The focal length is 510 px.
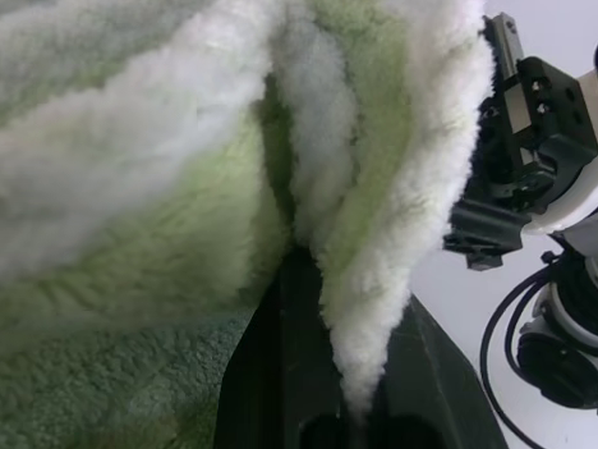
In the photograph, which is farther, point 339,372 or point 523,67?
point 523,67

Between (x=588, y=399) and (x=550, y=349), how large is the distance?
0.118ft

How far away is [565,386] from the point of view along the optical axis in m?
0.329

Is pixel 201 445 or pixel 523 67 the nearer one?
pixel 201 445

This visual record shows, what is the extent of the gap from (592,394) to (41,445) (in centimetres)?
34.1

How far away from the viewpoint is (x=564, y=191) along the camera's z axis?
0.608 feet

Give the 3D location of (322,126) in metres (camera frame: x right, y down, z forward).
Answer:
(0.003, -0.015, 0.075)

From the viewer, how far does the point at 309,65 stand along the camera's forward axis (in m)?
0.076

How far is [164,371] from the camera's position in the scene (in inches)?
3.18

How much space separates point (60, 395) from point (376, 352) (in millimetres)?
47

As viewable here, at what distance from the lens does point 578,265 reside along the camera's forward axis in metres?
0.295

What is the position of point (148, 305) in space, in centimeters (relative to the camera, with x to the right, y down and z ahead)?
(-2.3, 1.2, 7.5)

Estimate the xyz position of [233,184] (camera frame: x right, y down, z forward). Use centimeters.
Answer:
(-1.0, -0.6, 7.5)

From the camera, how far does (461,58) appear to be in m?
0.060

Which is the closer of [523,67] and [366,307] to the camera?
[366,307]

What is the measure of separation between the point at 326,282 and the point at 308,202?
13 millimetres

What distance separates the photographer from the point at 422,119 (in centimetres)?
6.1

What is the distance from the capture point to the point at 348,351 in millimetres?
62

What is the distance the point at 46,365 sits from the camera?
0.072 m
